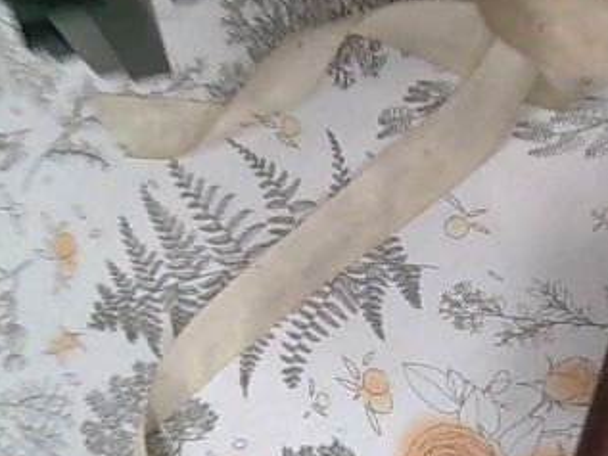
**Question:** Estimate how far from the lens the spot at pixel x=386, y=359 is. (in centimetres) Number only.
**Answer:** 27.3

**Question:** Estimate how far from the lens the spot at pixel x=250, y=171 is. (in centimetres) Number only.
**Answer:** 29.4

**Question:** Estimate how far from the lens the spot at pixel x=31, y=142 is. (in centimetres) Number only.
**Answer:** 34.7

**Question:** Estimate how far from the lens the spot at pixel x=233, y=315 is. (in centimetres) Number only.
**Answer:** 30.5

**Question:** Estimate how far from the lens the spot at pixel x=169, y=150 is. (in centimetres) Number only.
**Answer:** 31.1

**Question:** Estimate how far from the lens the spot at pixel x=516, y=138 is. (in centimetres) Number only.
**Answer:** 24.2

